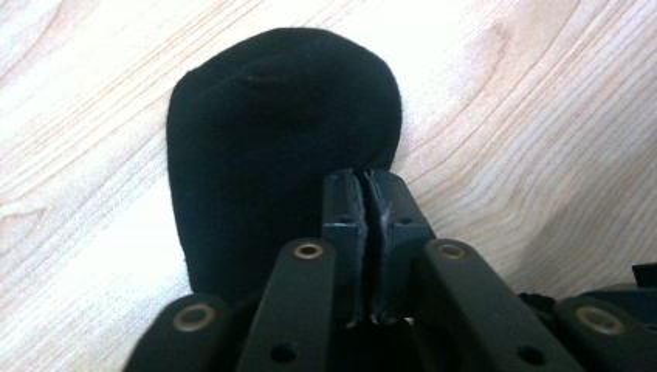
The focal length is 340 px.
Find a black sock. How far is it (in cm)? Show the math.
Position in the image: (285, 107)
Edge pixels: (176, 227), (363, 48)
Size in the image = sqrt((363 - 176)**2 + (227 - 48)**2) = 259 px
Actual size ~ 8.0 cm
Distance from the camera = focal length * actual size / size in the image = 340 * 8.0 / 259 = 10.5 cm
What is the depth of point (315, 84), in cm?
9.9
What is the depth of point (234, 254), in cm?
9.4
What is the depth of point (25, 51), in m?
0.13
